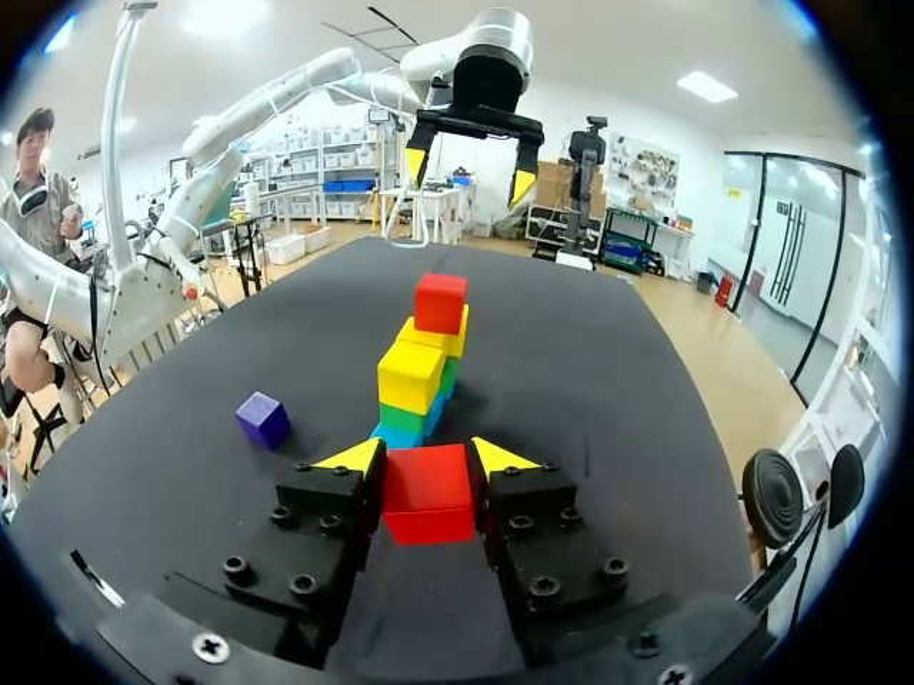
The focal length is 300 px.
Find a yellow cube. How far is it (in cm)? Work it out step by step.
Location: (410, 367)
Edge pixels: (400, 408), (416, 344)
Size in pixels = sqrt((416 - 400)^2 + (408 - 344)^2) = 66 px
Real size: about 3.9 cm
Distance = focal length * real size / size in pixels = 300 * 3.9 / 66 = 17.7 cm
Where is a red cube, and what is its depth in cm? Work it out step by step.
Location: (439, 293)
Edge pixels: (435, 331), (443, 274)
Size in pixels = sqrt((443 - 435)^2 + (331 - 274)^2) = 58 px
Real size: about 3.8 cm
Distance = focal length * real size / size in pixels = 300 * 3.8 / 58 = 19.7 cm
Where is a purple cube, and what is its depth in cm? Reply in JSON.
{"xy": [262, 414], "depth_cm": 19.5}
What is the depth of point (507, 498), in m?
0.06
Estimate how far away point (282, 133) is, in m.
3.94
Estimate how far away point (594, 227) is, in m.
3.23
